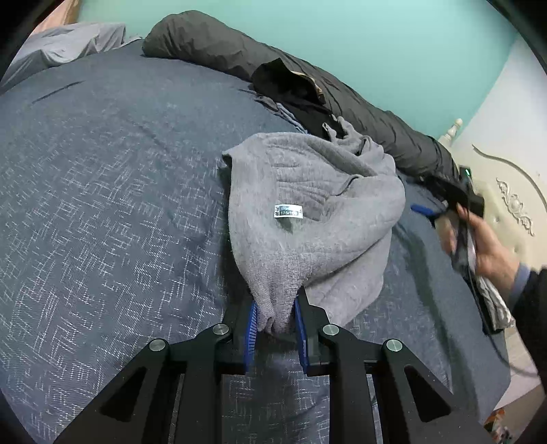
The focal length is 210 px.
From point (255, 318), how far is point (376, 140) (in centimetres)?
97.7

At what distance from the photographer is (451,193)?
276 millimetres

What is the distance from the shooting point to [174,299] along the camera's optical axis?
0.457ft

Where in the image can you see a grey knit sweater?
(308, 205)

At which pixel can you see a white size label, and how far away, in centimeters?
(289, 211), 15.2 centimeters

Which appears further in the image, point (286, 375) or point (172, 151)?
point (172, 151)

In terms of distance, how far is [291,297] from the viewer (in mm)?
102

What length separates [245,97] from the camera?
0.517m

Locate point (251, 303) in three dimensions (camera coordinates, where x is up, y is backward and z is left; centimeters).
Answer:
(-3.5, -9.8, 1.1)

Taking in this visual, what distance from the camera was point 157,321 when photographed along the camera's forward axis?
12.3cm

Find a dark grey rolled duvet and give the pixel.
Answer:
(212, 51)

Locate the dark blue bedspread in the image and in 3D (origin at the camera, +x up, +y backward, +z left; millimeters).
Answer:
[103, 205], at (24, -141, 153)

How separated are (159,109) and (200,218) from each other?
26.3cm

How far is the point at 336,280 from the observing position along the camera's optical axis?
0.148 m

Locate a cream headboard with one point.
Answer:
(506, 191)

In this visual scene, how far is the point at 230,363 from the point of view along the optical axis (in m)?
0.063

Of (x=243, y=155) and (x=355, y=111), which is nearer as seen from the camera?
(x=243, y=155)

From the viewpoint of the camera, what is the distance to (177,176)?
0.207 metres

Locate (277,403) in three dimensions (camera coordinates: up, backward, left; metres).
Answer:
(-0.133, -0.124, -0.002)

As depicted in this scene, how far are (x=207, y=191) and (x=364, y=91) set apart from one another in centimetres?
115.8

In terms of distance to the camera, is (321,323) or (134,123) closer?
(321,323)

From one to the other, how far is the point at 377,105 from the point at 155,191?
1.254 m
